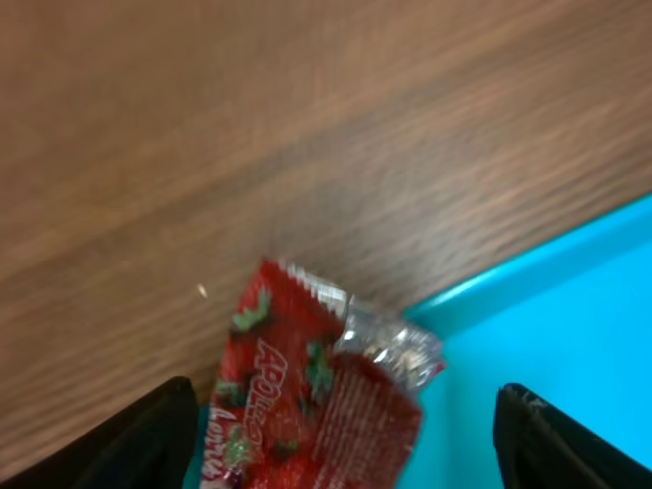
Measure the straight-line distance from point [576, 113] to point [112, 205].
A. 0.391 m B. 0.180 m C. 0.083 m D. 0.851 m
B. 0.180 m
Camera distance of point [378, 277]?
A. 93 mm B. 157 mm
B. 157 mm
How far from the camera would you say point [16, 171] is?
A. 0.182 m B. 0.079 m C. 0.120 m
A. 0.182 m
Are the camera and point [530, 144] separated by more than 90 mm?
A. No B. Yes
B. Yes
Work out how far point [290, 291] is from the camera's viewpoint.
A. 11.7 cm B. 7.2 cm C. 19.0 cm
A. 11.7 cm
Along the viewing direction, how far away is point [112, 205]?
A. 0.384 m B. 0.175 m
B. 0.175 m
